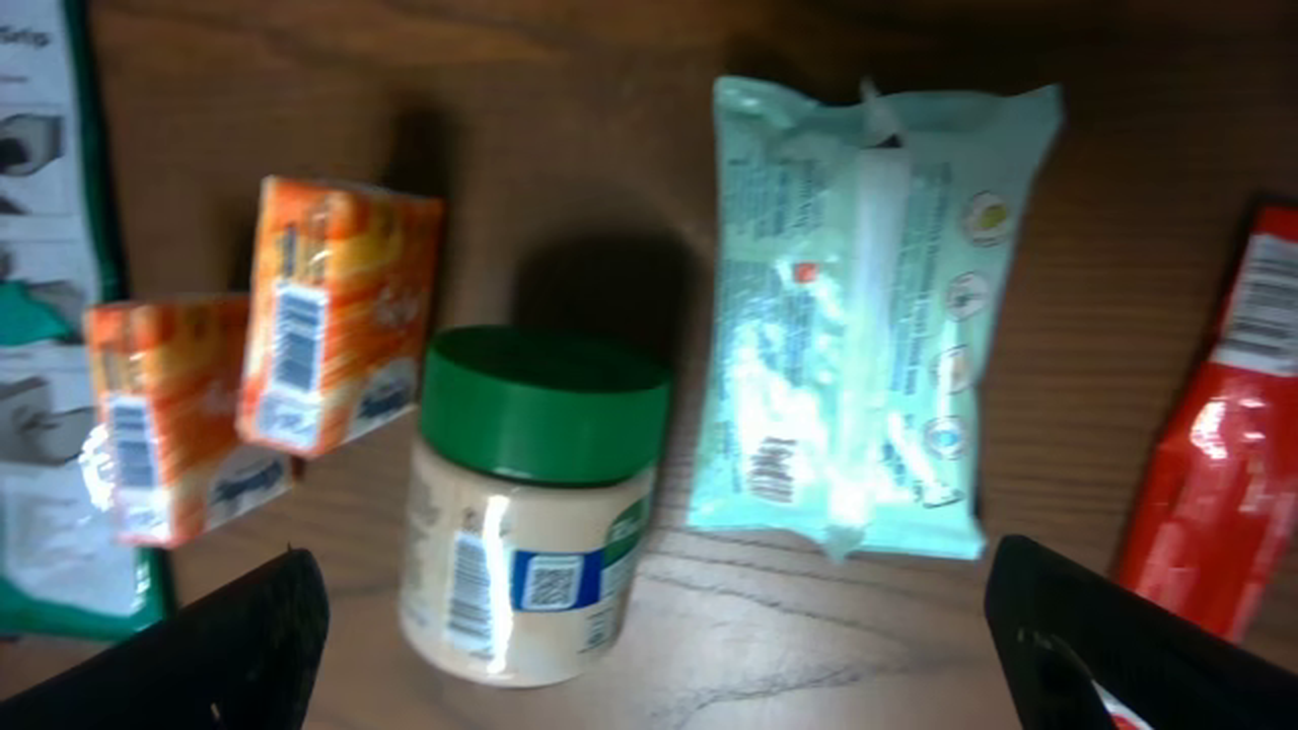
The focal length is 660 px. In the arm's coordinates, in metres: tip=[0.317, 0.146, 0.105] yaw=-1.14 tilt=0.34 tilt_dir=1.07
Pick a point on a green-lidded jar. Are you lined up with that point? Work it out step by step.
Green-lidded jar: pixel (542, 416)
Going straight down, the gripper lands at: (715, 432)
Gap right in the image: about -0.035 m
Gap up in the image: about 0.014 m
Image right, in the arm's axes = (cos(yaw), sin(yaw)) = (cos(-1.14), sin(-1.14)) = (0.418, -0.909)
Image up, in the arm's axes = (-sin(yaw), cos(yaw)) = (0.909, 0.418)
Move = gap right * image right + gap up * image up = -0.035 * (0.418, -0.909) + 0.014 * (0.909, 0.418) = (-0.002, 0.038) m
New position = tip + move = (0.317, 0.146) + (-0.002, 0.038) = (0.315, 0.184) m
Length of the move = sqrt((-0.002)^2 + 0.038^2) = 0.038 m
Lined up (within 0.02 m)? 0.038 >= 0.02, so no
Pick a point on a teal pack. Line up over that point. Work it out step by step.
Teal pack: pixel (877, 189)
Going straight down, the gripper lands at: (715, 432)
Gap right in the image: about 0.039 m
Gap up in the image: about 0.067 m
Image right, in the arm's axes = (cos(yaw), sin(yaw)) = (cos(-1.14), sin(-1.14)) = (0.418, -0.909)
Image up, in the arm's axes = (-sin(yaw), cos(yaw)) = (0.909, 0.418)
Move = gap right * image right + gap up * image up = 0.039 * (0.418, -0.909) + 0.067 * (0.909, 0.418) = (0.077, -0.007) m
New position = tip + move = (0.317, 0.146) + (0.077, -0.007) = (0.394, 0.139) m
Length of the move = sqrt(0.077^2 + (-0.007)^2) = 0.077 m
Lined up already (within 0.02 m)? 0.077 >= 0.02, so no
